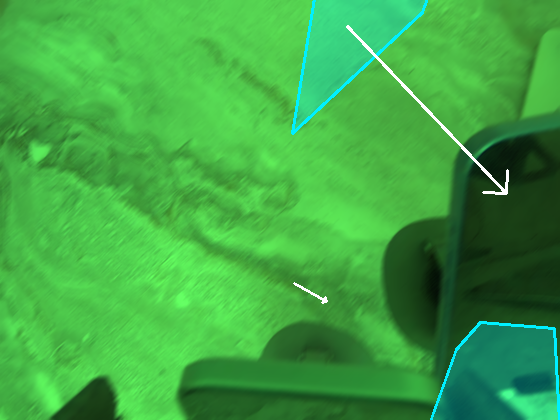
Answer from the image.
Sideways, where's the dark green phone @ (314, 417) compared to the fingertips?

right: 9 mm

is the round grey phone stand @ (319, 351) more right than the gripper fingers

yes

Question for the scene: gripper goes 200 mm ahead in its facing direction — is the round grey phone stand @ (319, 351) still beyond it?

no

